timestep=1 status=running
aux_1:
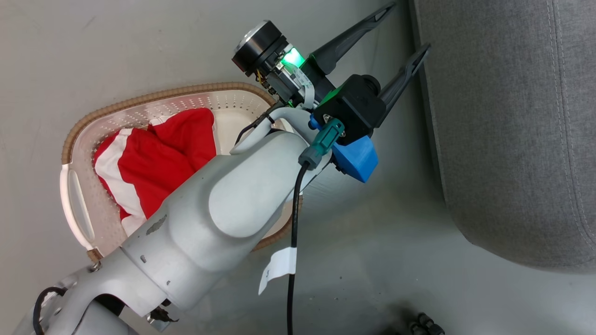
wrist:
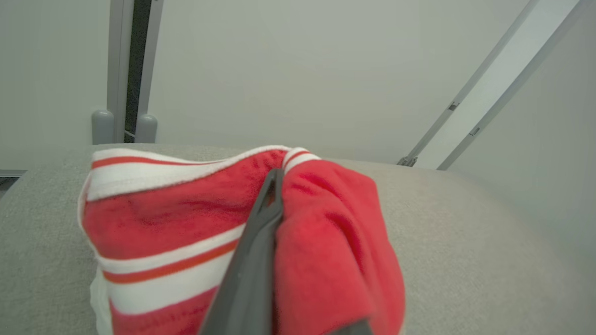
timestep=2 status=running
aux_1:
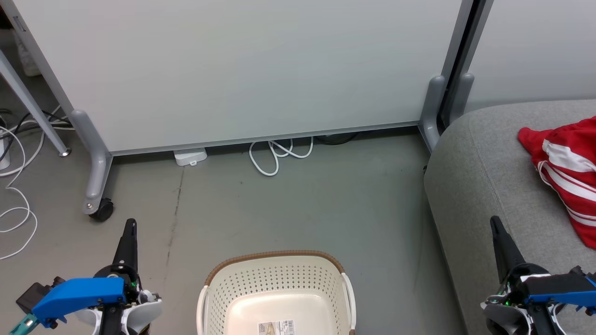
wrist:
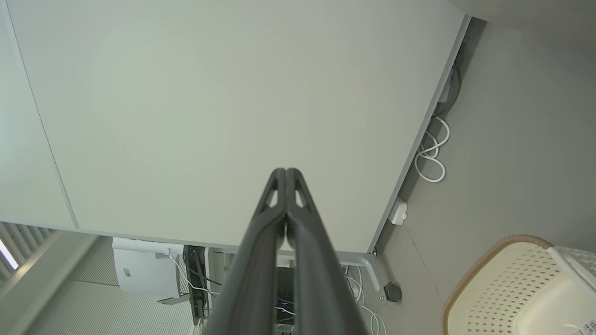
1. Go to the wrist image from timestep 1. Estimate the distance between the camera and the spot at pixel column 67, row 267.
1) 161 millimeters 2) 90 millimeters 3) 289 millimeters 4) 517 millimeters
1
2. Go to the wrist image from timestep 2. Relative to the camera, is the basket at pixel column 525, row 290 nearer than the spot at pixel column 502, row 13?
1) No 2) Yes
1
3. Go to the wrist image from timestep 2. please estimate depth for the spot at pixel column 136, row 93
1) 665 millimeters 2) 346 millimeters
1
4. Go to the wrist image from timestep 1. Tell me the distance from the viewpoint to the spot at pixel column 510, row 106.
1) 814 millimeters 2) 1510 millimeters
1
